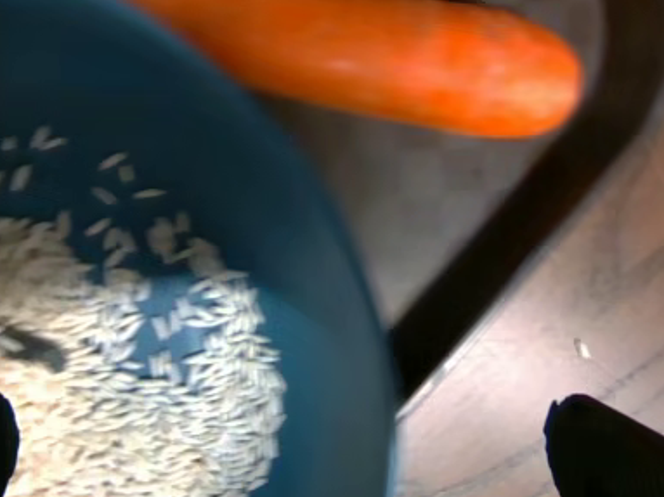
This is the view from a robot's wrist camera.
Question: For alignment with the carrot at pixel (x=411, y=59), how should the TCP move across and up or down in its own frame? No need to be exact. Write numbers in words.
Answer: Right by three centimetres and up by five centimetres

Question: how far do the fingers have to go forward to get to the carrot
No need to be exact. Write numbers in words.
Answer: Six centimetres

